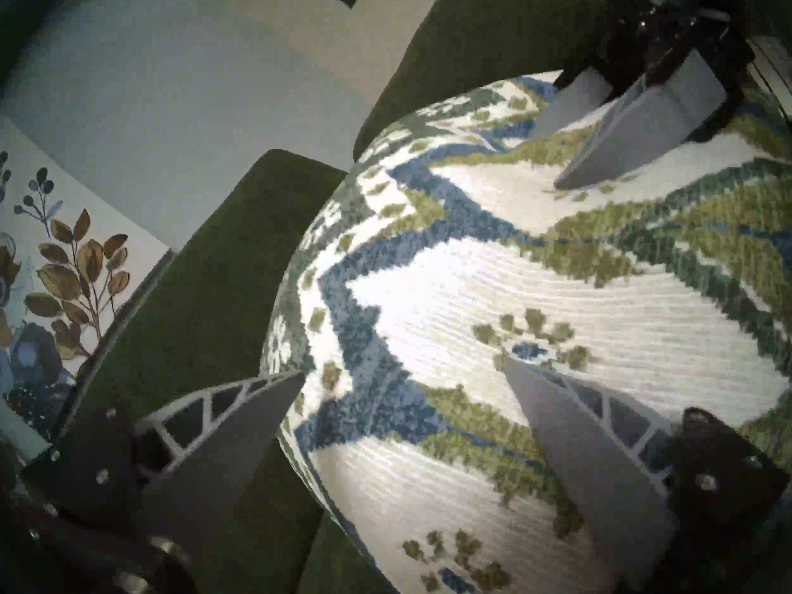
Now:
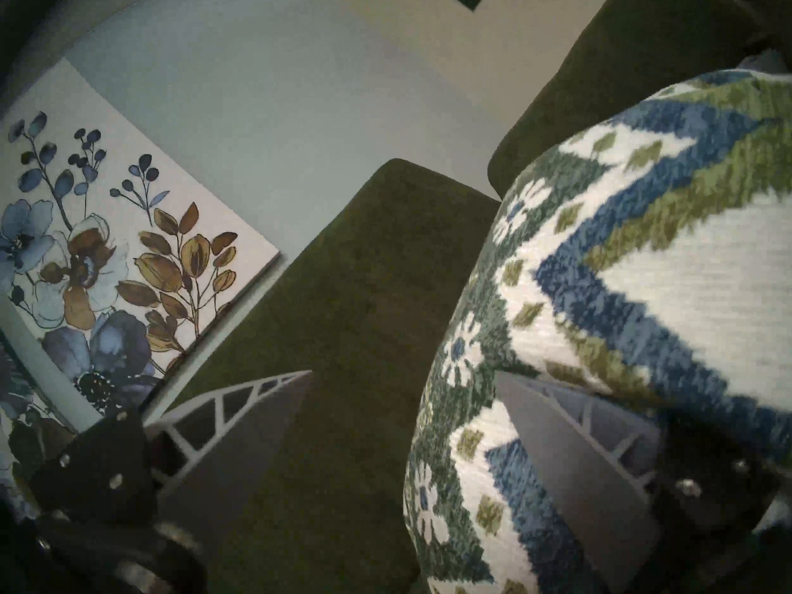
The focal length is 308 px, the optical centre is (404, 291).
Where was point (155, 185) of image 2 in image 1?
[50, 197]
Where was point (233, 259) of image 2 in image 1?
[125, 260]
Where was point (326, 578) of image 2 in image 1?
[240, 520]
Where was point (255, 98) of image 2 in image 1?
[140, 101]
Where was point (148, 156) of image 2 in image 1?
[44, 170]
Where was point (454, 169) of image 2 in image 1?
[341, 158]
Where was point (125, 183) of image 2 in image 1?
[26, 199]
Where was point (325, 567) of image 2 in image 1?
[238, 509]
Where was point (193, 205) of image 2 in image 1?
[84, 211]
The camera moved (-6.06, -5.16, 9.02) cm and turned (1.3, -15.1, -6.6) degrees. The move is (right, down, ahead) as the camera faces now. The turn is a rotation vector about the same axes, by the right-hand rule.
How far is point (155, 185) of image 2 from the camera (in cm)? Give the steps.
Same point in image 1: (50, 197)
Lens distortion: too large to triangulate
Depth ~ 76.0 cm
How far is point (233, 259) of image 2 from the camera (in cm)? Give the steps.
Same point in image 1: (125, 260)
Lens distortion: too large to triangulate
Depth ~ 80.6 cm
